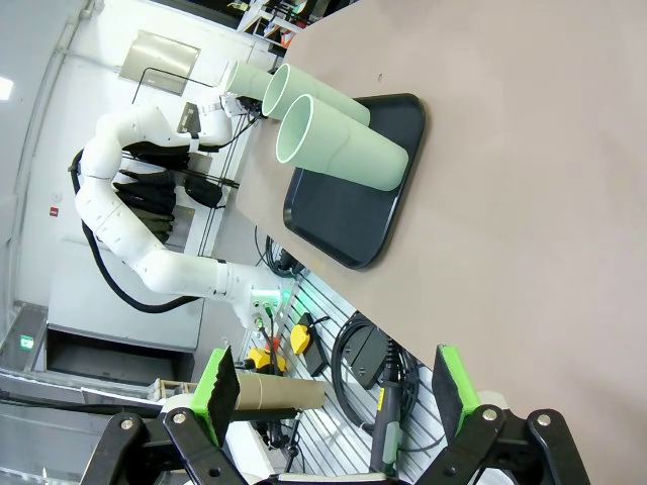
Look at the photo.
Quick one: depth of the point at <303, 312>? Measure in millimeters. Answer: The depth is 904 millimeters.
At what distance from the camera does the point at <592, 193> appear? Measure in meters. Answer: Somewhere near 0.254 meters.
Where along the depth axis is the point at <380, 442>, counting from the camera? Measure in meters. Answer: Roughly 0.539 meters.
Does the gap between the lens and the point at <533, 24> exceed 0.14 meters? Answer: Yes
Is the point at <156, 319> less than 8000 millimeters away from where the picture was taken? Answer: Yes
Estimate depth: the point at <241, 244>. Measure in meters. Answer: Close to 3.589 meters.
